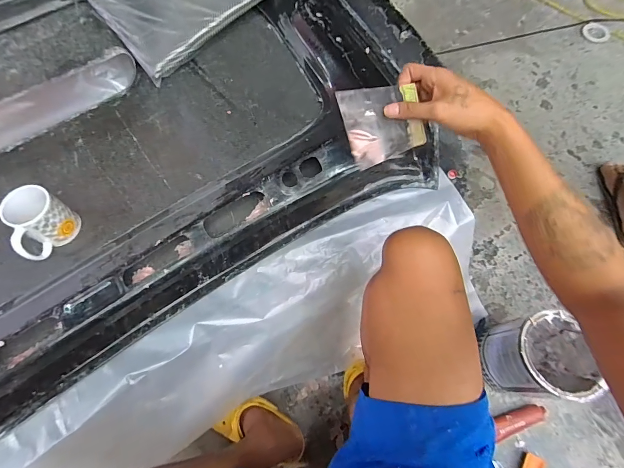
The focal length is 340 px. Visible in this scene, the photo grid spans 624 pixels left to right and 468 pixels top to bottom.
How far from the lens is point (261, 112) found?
0.74 m

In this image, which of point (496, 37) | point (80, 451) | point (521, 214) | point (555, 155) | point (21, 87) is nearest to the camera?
point (521, 214)

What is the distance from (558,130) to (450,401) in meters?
1.03

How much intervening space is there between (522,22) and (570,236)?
50.81 inches

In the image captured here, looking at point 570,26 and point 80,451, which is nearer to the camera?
point 80,451

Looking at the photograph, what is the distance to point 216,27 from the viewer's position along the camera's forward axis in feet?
2.35

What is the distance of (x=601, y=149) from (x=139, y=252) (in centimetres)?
131.4

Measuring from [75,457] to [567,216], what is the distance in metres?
0.80

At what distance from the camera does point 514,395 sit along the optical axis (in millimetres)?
805

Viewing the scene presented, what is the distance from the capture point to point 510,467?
75.0cm

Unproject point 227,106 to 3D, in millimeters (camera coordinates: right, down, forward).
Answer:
(-187, -282, 737)

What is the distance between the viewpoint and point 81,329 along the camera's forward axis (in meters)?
0.55

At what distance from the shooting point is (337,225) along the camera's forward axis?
0.70 m

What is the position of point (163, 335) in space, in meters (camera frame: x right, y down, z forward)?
(-0.264, 0.180, 0.600)

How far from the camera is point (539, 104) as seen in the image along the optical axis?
1121 millimetres

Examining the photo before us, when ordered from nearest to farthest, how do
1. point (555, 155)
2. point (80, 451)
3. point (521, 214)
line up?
point (521, 214)
point (80, 451)
point (555, 155)

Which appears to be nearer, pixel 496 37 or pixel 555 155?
pixel 555 155

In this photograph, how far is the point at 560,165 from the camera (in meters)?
1.07

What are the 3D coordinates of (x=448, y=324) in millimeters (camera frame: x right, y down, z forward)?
(181, 120, 454)

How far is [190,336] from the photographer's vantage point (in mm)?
609

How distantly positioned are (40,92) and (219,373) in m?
0.73

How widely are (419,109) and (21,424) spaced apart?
0.77 metres

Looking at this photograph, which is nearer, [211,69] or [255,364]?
[255,364]
